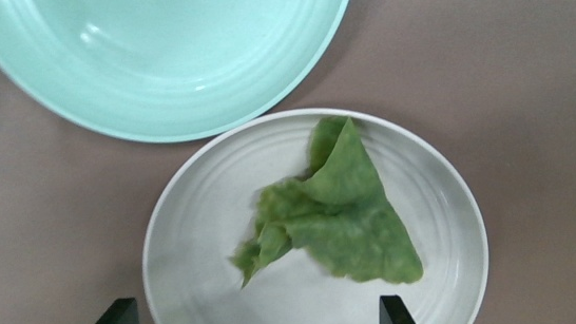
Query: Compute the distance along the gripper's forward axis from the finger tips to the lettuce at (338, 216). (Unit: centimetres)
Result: 6.1 centimetres.
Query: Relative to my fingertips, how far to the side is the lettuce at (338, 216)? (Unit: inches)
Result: 1.5 inches to the right.
